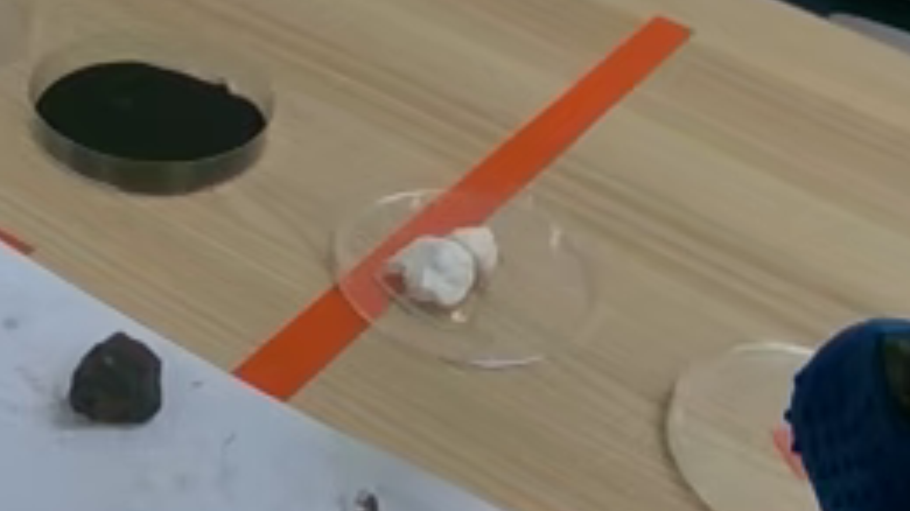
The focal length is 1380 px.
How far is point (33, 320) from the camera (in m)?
0.421
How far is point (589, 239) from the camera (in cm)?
49.5
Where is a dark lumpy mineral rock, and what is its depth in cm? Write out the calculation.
Pixel: (117, 383)
Endpoints: (113, 337), (113, 425)
Apparent span = 425 − 337 = 88 px
Actual span ≈ 2.5 cm
Distance from the camera = focal length × actual span / apparent span = 1380 × 2.5 / 88 = 39.2 cm
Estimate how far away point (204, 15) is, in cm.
57.2
